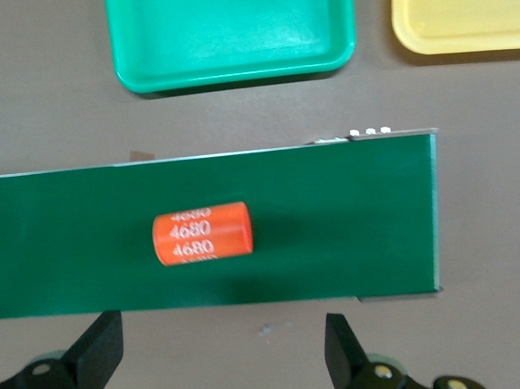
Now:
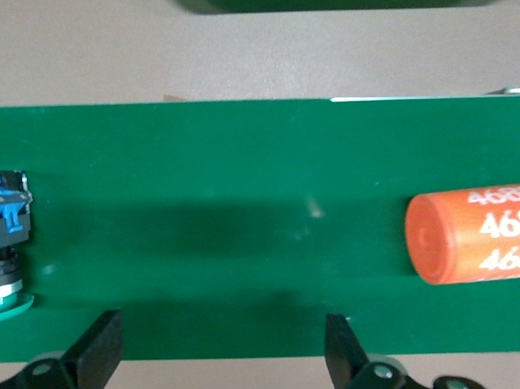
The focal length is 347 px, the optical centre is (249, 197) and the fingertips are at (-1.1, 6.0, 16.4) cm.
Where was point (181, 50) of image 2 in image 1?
[139, 122]
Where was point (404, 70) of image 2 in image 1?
[280, 123]
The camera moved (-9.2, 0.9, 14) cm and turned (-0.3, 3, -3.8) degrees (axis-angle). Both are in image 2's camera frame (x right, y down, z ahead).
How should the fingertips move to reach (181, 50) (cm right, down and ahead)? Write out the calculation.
Same point in image 1: (139, 122)
Lens distortion: small
Corrected for the turn = (139, 122) rotated by (0.3, -3, 3.8) degrees = (124, 111)
Shift in y = 111 - 50 = 61 px
Pixels from centre = 111 - 197 = -86 px
Depth = (focal length · move down - pixels from centre · move ahead) / shift = (347 · 0.9 - (-86) · 14) / 61 = (312.3 - (-1204)) / 61 = 1516.3 / 61 = 24.9 cm
Right of the camera = (x - centre x) · depth / focal length = (181 - 249) · 24.9 / 347 = -4.9 cm
Down from the camera = (y - centre y) · depth / focal length = (50 - 197) · 24.9 / 347 = -10.5 cm
From the fingertips = (right, down, depth) - fingertips = (-4.9, -10.5, 24.9) - (-1.1, 6.0, 16.4) = (-3.8, -16.5, 8.5) cm
Between the fingers? no
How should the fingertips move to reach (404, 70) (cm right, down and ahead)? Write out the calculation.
Same point in image 1: (280, 123)
Lens distortion: small
Corrected for the turn = (280, 123) rotated by (0.3, -3, 3.8) degrees = (267, 123)
Shift in x = 267 - 404 = -137 px
Pixels from centre = 267 - 249 = 18 px
Depth = (focal length · move right - pixels from centre · move ahead) / shift = (347 · (-9.2) - 18 · 14) / (-137) = (-3192.4 - 252) / (-137) = -3444.4 / (-137) = 25.1 cm
Right of the camera = (x - centre x) · depth / focal length = (404 - 249) · 25.1 / 347 = 11.2 cm
Down from the camera = (y - centre y) · depth / focal length = (70 - 197) · 25.1 / 347 = -9.2 cm
From the fingertips = (right, down, depth) - fingertips = (11.2, -9.2, 25.1) - (-1.1, 6.0, 16.4) = (12.3, -15.2, 8.7) cm
Between the fingers? no
